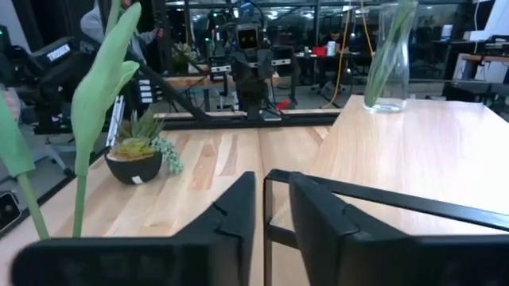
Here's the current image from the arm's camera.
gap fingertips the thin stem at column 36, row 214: 6 inches.
